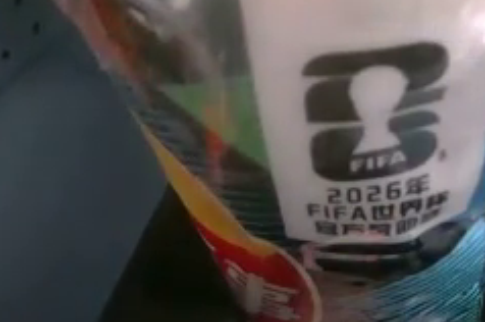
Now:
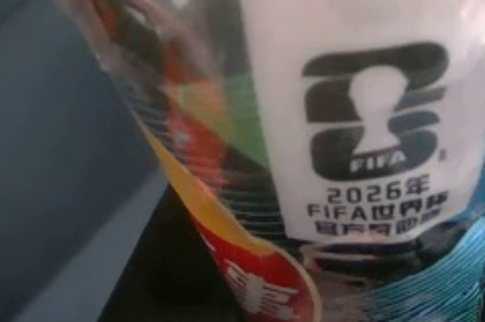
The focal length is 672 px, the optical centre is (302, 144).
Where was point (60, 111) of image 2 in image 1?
[68, 180]
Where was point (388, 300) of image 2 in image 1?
on the gripper
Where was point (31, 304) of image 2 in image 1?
out of view
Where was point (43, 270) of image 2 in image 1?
out of view
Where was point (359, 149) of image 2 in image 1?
on the gripper
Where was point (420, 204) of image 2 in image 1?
on the gripper
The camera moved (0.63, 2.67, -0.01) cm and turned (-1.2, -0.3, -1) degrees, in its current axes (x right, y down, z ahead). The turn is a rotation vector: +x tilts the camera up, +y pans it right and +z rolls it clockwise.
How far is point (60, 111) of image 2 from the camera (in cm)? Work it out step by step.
Match in image 1: (68, 180)
Lens distortion: small
Corrected for the turn = (68, 180) rotated by (1.2, 0.3, 1) degrees = (72, 162)
Parallax in y = 162 − 111 = 51 px
Pixels from centre = 162 − 144 = 18 px
Depth = (focal length × move down − pixels from centre × move ahead) / parallax = (672 × 2.67 − 18 × (-0.01)) / 51 = (1794.24 − (-0.18)) / 51 = 1794.42 / 51 = 35.2 cm
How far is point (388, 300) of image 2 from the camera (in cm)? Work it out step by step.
Match in image 1: it moves with the camera, so can't triangulate
Depth ≈ 6.6 cm
